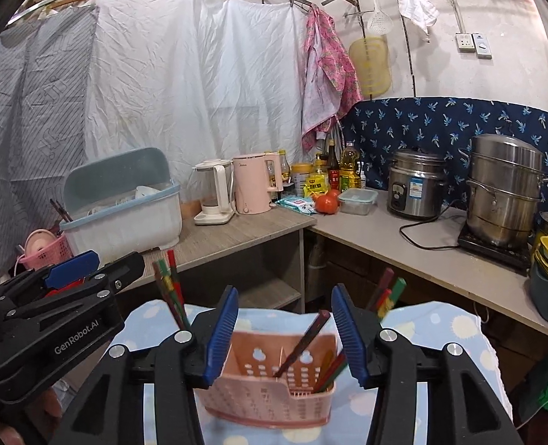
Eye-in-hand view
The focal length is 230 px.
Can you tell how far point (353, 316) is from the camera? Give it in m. 0.09 m.
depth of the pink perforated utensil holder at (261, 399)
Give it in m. 0.20 m.
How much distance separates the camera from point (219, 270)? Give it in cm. 116 cm.
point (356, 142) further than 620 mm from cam Yes.
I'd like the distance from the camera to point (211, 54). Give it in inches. 32 in.
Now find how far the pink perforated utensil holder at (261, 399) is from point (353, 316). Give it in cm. 20 cm.
